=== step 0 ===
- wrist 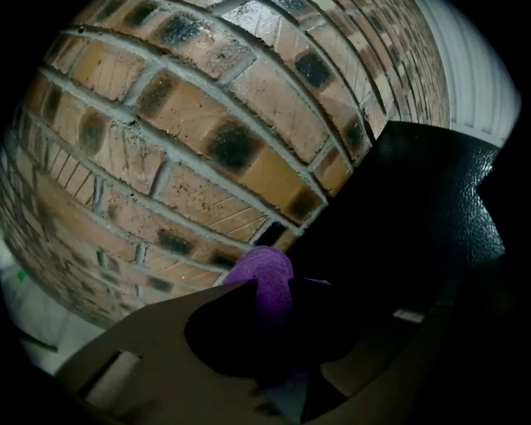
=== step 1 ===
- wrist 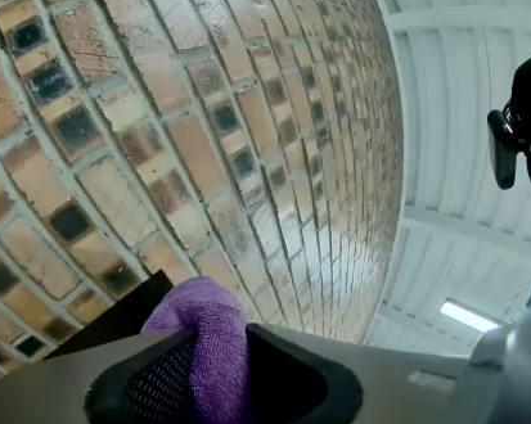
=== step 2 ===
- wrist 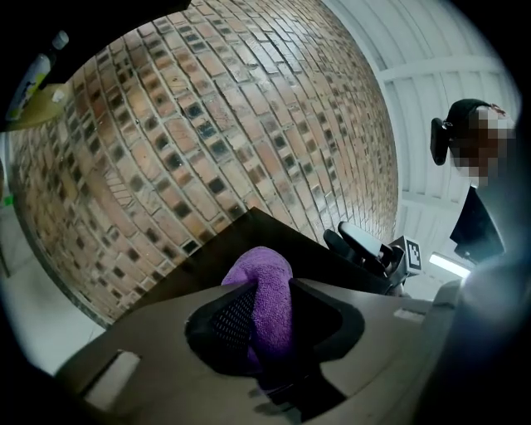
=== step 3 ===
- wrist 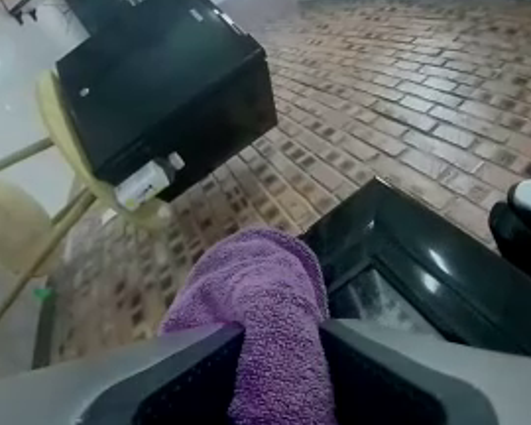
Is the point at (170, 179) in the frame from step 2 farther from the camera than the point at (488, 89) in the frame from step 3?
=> no
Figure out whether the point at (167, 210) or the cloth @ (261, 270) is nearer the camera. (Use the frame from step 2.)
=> cloth @ (261, 270)
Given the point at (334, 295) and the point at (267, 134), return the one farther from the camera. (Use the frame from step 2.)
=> point at (267, 134)
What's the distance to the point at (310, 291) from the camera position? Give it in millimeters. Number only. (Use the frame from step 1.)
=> 594
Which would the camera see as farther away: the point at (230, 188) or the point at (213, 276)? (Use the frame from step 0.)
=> point at (213, 276)
